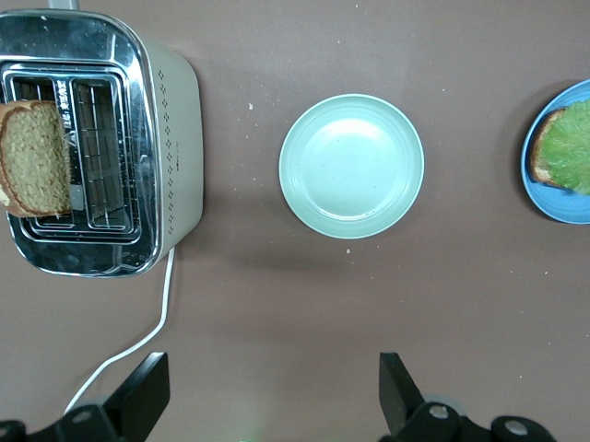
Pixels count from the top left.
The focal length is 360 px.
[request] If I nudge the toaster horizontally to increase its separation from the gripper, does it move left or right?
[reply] Left
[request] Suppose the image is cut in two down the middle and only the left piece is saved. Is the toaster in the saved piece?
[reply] Yes
